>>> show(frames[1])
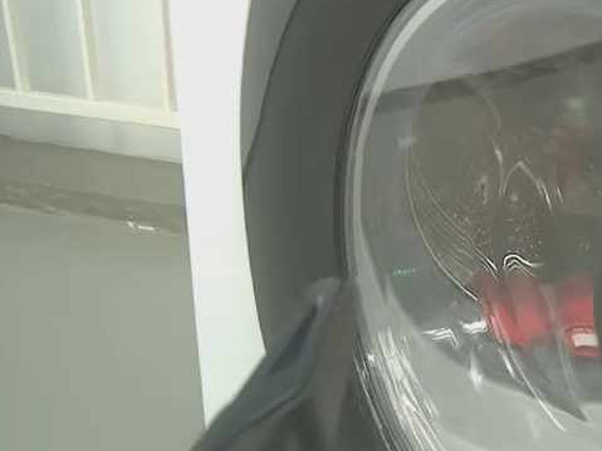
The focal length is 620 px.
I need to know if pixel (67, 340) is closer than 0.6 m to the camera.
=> No
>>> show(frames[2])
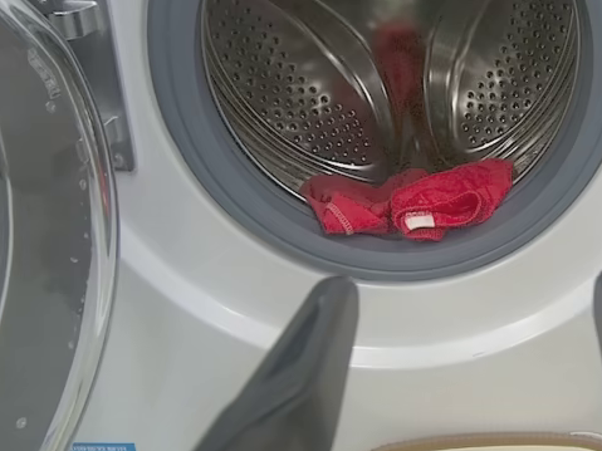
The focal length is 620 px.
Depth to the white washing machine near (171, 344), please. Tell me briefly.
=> Maybe 0.55 m.
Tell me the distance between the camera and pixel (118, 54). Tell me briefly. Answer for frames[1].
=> Roughly 1.53 m from the viewpoint.
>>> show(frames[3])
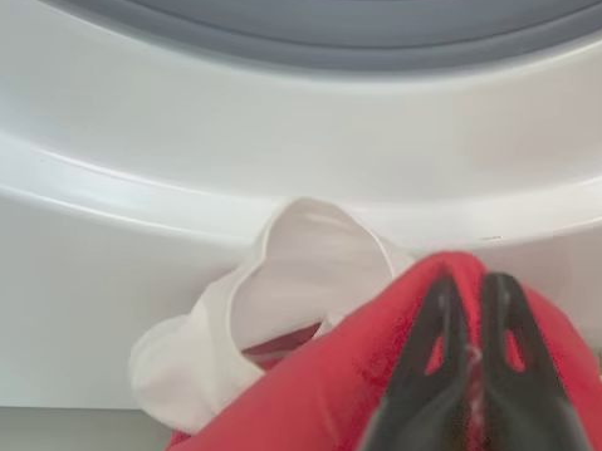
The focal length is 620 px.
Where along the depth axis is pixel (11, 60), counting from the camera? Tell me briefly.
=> Somewhere near 0.25 m.
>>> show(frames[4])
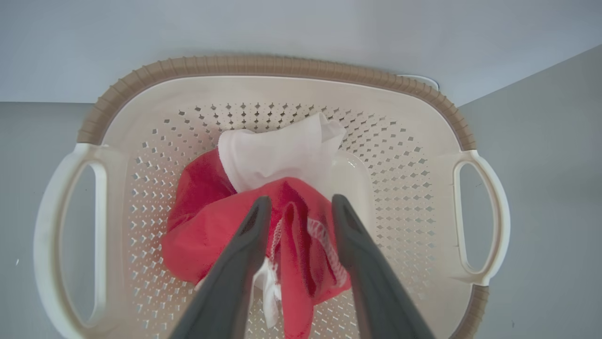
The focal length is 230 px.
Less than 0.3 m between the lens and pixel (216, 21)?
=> Yes
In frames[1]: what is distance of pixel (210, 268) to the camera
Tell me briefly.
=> Approximately 0.52 m.
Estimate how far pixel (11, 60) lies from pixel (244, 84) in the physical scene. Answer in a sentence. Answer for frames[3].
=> It's about 0.08 m.
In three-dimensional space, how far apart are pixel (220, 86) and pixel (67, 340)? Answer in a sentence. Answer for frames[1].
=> It's about 0.87 m.
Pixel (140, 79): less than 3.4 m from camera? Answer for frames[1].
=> Yes
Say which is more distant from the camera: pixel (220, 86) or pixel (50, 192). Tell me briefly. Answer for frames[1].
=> Farther: pixel (50, 192)
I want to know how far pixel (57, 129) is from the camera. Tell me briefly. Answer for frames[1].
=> Roughly 1.73 m.
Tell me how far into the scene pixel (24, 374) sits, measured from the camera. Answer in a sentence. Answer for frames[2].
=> Its depth is about 0.37 m.
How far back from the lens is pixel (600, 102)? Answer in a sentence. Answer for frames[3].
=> Pixel (600, 102) sits about 0.22 m away.
